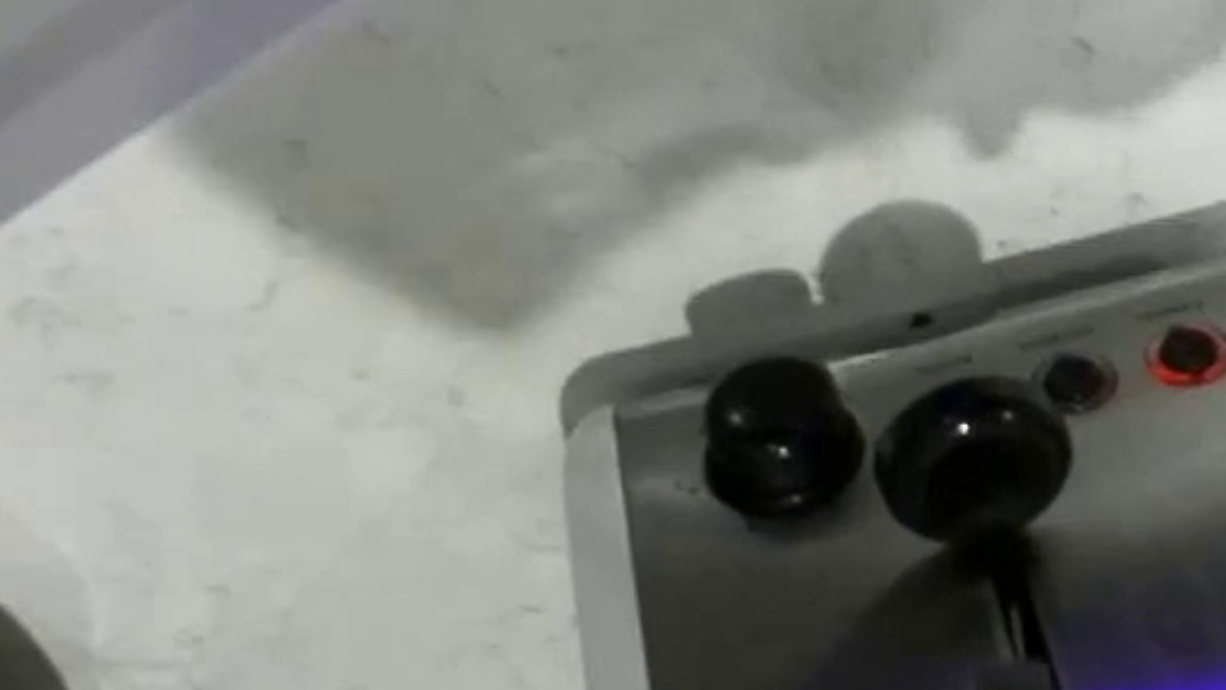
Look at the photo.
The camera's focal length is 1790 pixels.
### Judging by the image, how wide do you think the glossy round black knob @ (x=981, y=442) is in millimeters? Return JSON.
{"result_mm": 31}

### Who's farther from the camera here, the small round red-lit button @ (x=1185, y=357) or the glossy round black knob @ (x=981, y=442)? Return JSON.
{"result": "small round red-lit button"}

